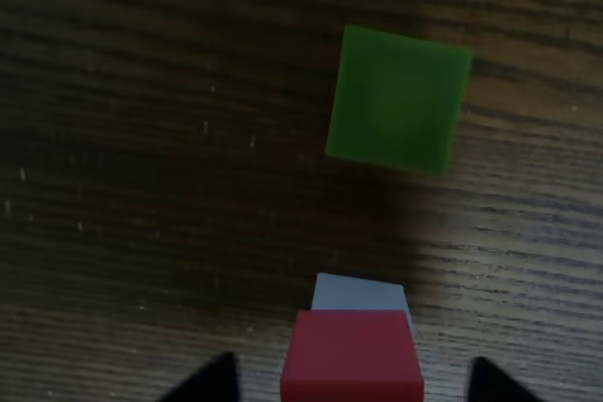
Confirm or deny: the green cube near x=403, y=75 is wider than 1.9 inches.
nope
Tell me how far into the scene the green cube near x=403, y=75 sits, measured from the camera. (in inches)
3
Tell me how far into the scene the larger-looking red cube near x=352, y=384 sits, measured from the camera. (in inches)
3
